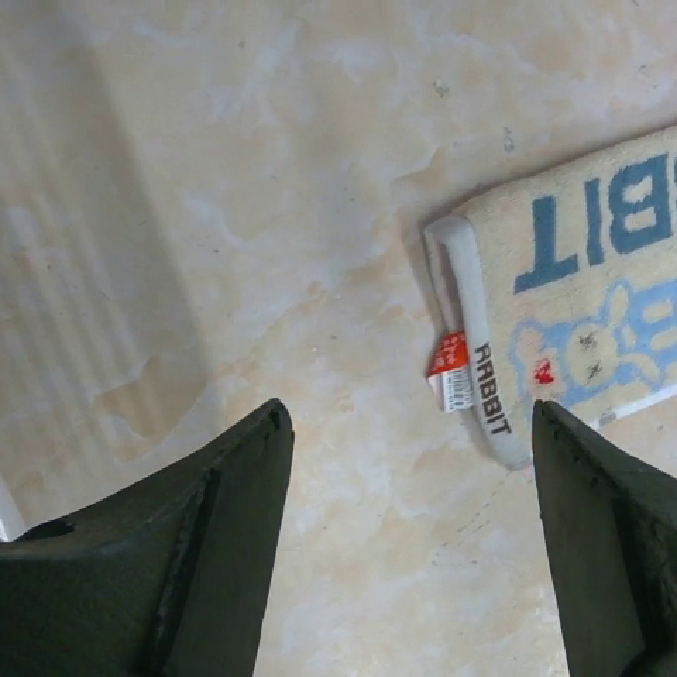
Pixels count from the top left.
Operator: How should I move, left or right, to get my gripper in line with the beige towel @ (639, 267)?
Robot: right
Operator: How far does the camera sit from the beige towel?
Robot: 29.7 centimetres
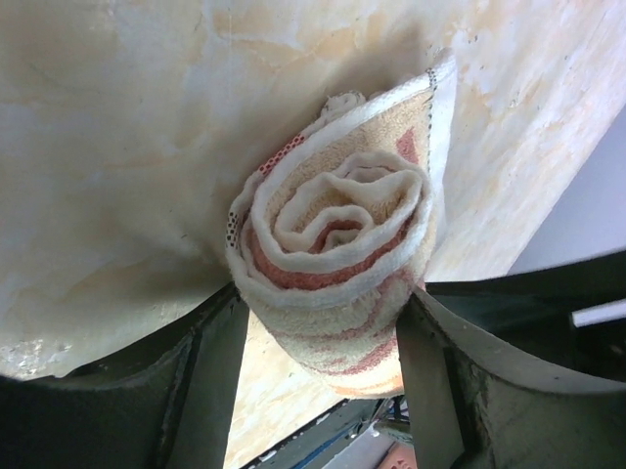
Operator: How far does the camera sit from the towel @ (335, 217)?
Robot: 11.6 centimetres
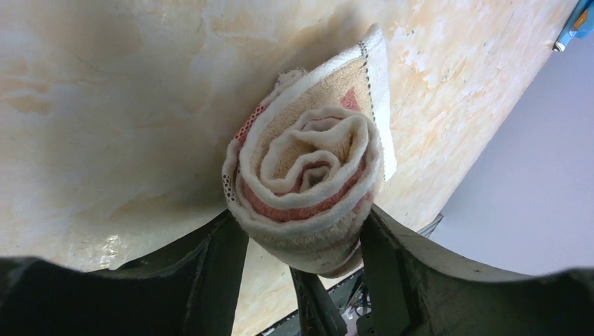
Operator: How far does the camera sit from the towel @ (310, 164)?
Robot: 10.8 centimetres
